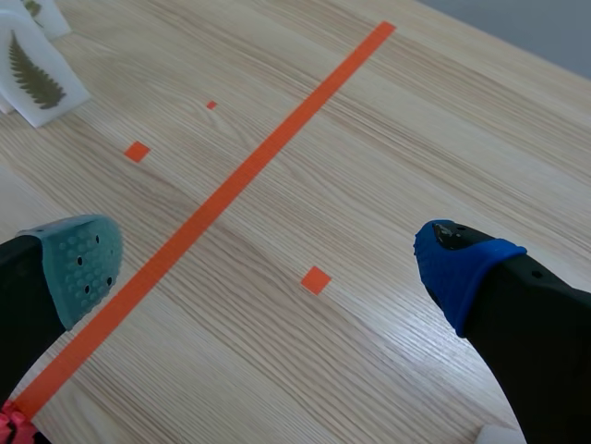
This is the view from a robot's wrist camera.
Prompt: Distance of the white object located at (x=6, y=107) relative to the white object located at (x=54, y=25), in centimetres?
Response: 12.6 centimeters.

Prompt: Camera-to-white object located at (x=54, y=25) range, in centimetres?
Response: 41.5 centimeters.

